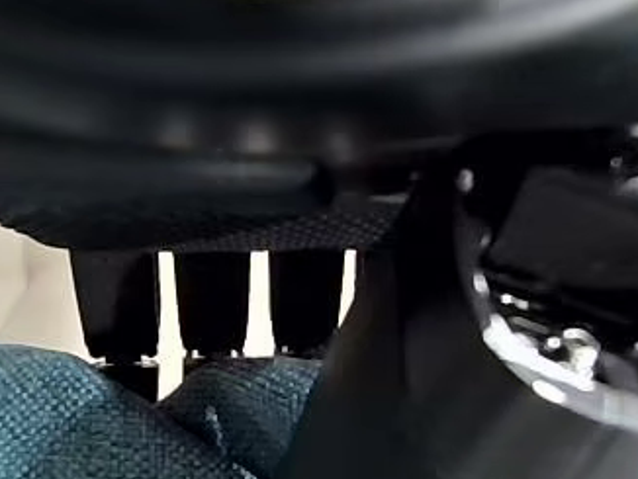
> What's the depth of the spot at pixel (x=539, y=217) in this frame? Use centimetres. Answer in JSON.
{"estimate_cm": 6.6}
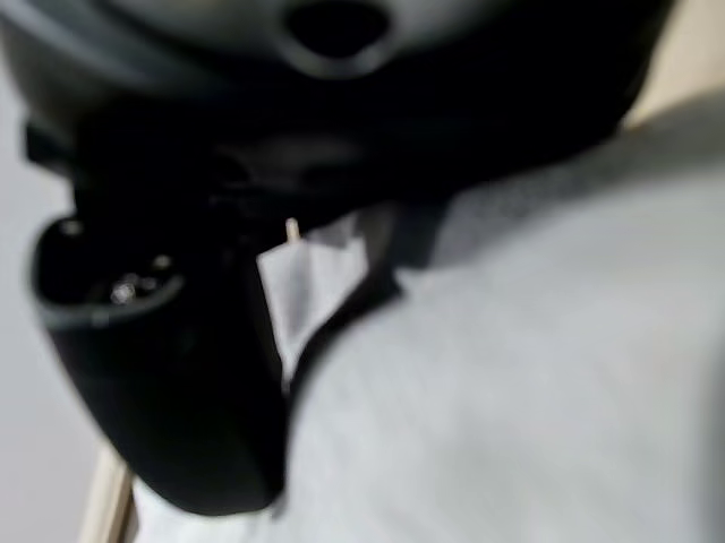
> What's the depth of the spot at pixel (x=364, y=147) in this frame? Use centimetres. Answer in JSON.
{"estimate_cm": 5.9}
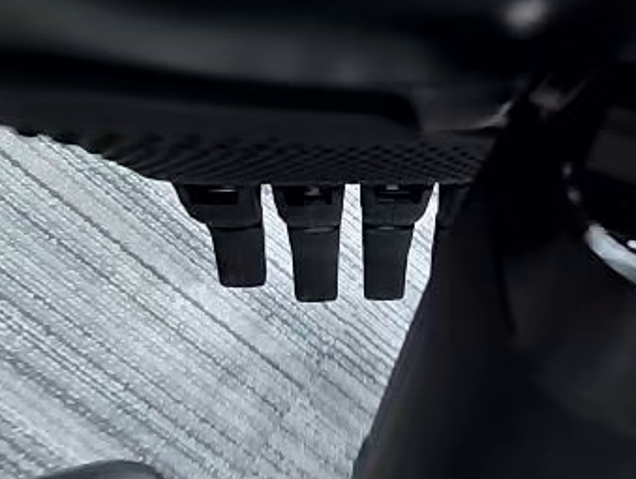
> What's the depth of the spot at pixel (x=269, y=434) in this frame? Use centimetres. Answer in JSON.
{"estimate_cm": 55.6}
